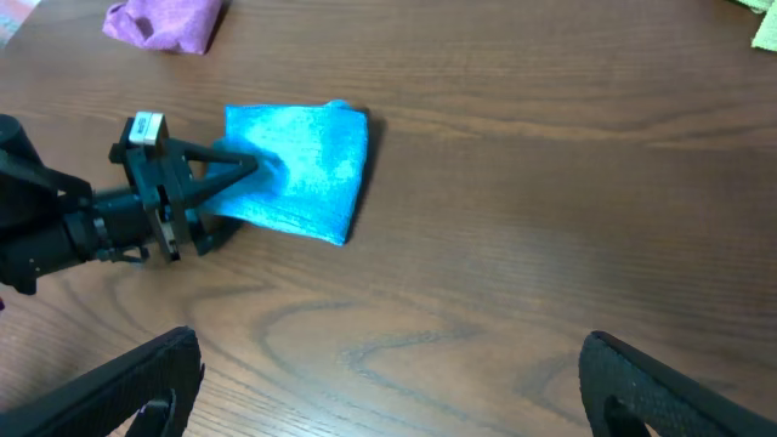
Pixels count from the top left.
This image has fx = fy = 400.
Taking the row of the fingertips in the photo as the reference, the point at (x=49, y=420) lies below it.
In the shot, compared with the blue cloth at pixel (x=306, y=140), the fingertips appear lower.
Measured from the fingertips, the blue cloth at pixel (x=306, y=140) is 0.320 metres away.
